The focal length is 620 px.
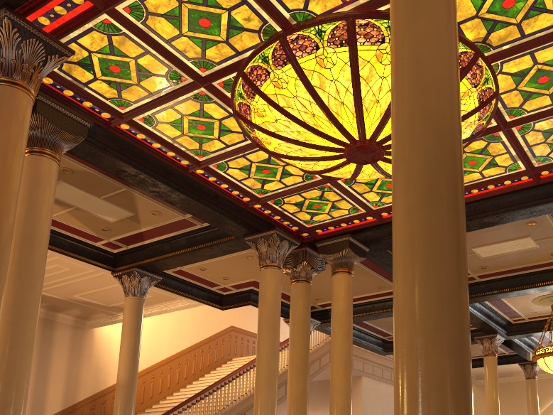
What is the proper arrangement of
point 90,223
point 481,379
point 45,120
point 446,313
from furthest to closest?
point 481,379 > point 90,223 > point 45,120 > point 446,313

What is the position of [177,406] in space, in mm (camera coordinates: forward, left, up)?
(13379, 2179, -4343)

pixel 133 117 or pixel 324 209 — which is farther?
pixel 324 209

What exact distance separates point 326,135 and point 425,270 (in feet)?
14.4

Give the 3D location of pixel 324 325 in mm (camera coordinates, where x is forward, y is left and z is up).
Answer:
(14945, -1180, -2841)

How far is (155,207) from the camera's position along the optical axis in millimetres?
10071

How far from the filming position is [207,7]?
244 inches

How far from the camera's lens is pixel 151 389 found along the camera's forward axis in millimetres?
17745

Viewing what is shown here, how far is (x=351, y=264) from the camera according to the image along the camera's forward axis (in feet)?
32.8

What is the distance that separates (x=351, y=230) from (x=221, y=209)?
225 cm

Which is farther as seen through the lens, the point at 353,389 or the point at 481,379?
the point at 481,379

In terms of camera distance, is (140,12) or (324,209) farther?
(324,209)

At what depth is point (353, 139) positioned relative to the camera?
6910mm

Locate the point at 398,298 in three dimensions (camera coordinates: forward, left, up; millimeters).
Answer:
(2724, -548, -397)

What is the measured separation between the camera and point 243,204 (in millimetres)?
9706

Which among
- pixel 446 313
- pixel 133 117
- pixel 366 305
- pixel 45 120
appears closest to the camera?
pixel 446 313

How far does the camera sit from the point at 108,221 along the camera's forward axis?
10.6m

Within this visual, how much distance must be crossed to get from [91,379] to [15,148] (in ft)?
39.3

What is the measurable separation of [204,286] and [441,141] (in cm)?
1088

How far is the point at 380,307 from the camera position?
45.7 ft

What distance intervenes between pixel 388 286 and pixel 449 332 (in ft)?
35.1

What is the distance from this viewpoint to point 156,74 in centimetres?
710

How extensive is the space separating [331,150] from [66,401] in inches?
460
